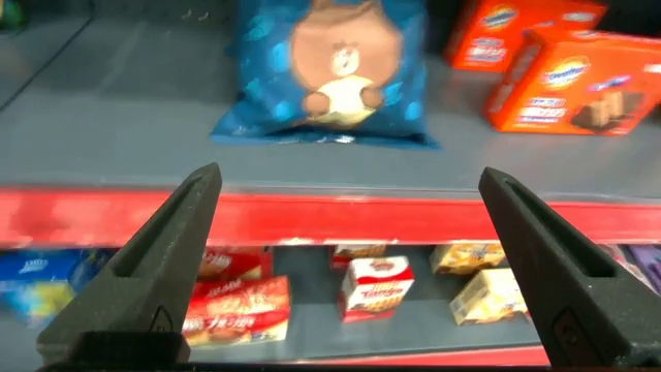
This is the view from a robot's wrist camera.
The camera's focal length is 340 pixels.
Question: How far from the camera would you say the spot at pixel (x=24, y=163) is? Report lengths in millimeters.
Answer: The spot at pixel (x=24, y=163) is at a depth of 247 millimeters.

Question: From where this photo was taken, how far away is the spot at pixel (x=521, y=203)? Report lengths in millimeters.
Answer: The z-distance from the camera to the spot at pixel (x=521, y=203) is 99 millimeters.

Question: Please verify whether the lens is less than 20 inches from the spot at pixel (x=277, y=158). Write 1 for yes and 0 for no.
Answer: 1

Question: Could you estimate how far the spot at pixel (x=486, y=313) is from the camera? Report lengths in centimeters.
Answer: The spot at pixel (x=486, y=313) lies at roughly 64.3 centimeters from the camera.

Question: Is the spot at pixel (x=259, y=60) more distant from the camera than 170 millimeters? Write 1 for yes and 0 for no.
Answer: 1

